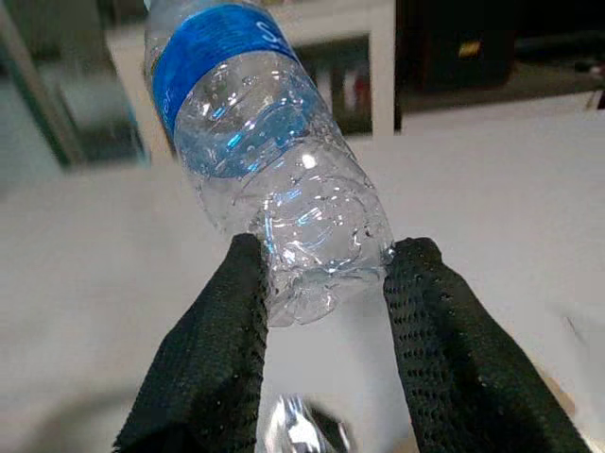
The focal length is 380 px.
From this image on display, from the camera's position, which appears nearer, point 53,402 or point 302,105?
point 302,105

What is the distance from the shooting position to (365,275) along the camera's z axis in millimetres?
101

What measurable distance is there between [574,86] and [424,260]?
3.719 ft

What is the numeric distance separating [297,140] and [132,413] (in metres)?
0.081

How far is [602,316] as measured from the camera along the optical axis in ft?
0.990

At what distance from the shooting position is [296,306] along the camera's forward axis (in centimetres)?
10.9

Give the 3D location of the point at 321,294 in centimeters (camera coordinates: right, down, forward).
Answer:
(0.5, 2.0, 10.8)

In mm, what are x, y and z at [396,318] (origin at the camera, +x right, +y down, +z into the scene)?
(23, 24, 95)

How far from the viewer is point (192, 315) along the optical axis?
69mm

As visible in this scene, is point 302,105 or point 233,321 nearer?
point 233,321

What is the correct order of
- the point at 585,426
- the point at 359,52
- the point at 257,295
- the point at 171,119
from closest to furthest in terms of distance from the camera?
the point at 257,295
the point at 171,119
the point at 585,426
the point at 359,52

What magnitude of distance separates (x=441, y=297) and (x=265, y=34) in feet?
0.335

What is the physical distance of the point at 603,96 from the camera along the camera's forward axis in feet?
3.023

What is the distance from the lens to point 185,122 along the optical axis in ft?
0.402

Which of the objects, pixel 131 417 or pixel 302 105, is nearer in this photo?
pixel 131 417

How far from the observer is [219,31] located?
121 mm

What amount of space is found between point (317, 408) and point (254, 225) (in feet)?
0.686

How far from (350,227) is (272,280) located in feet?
0.082

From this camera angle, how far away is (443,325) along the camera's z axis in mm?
69

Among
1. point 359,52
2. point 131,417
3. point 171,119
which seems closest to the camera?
point 131,417

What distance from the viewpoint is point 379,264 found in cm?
10.0

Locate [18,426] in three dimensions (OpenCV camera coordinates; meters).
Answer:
(-0.217, 0.155, 0.291)

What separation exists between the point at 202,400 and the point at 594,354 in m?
0.325
